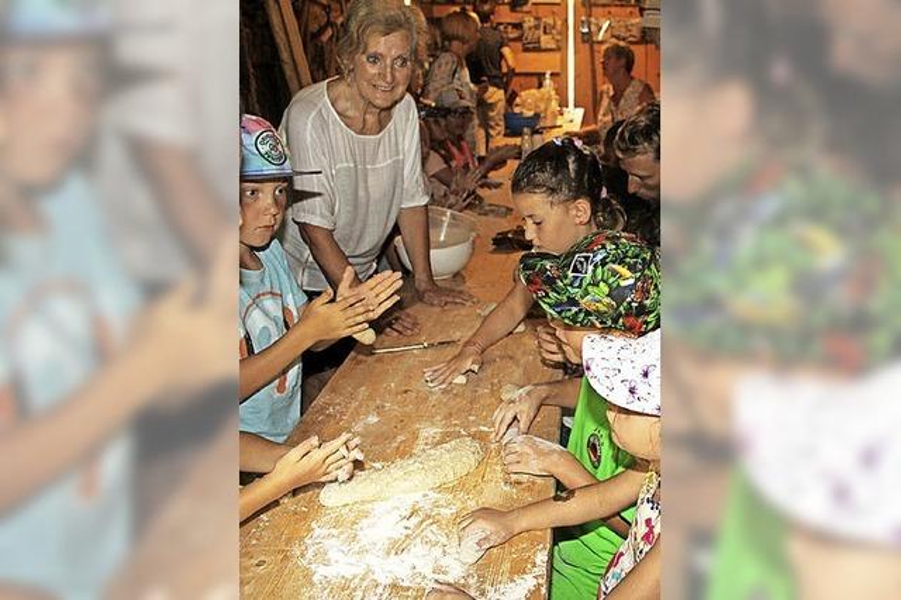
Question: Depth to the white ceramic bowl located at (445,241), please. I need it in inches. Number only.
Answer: 152.0

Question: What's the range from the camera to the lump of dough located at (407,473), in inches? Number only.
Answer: 97.3

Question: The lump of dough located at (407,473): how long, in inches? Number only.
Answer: 9.8

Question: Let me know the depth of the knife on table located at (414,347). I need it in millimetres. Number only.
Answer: 3147

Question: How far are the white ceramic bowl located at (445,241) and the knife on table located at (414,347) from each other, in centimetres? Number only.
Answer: 75.1

